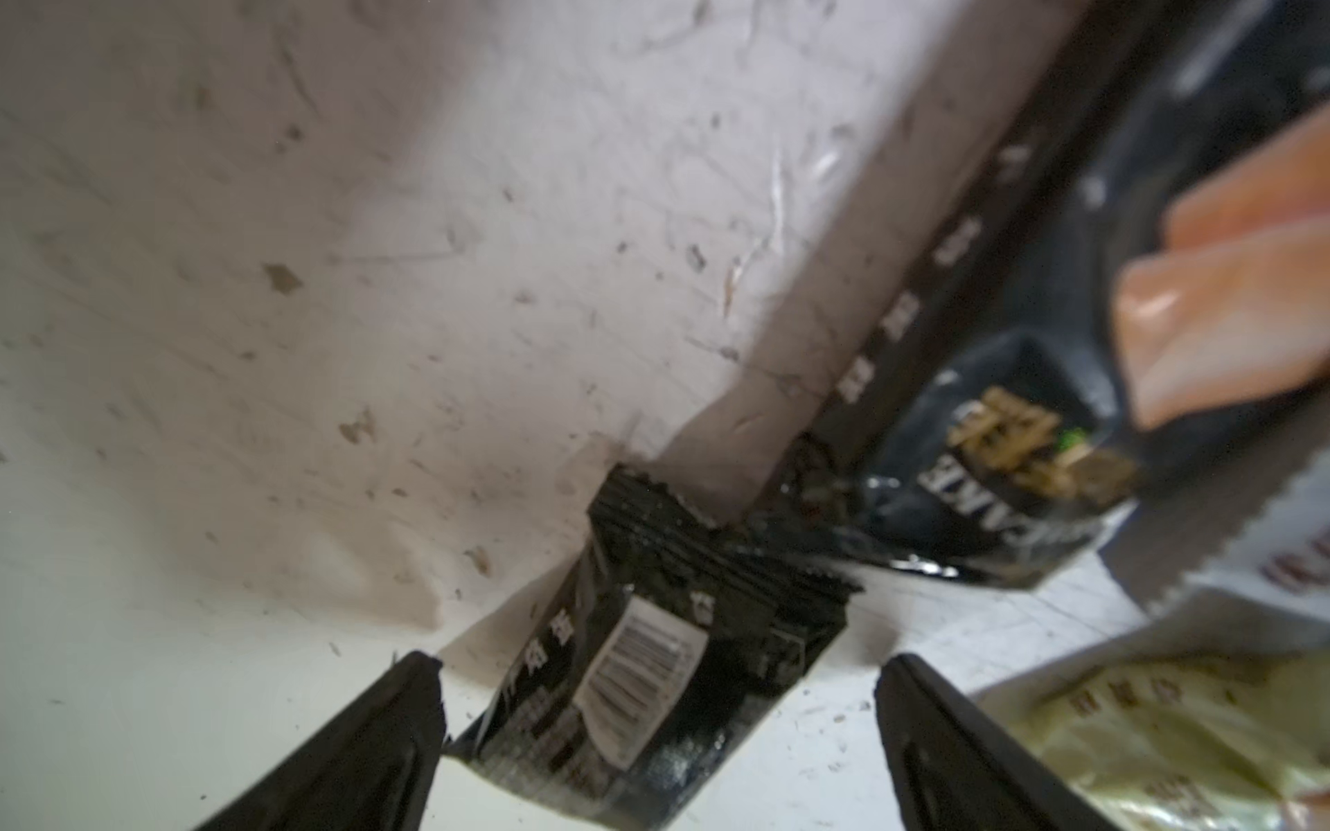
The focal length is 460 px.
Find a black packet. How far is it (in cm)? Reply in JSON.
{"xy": [681, 630], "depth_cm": 7.3}
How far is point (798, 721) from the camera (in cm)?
11.5
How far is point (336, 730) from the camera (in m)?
0.07
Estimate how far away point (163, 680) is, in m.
0.13
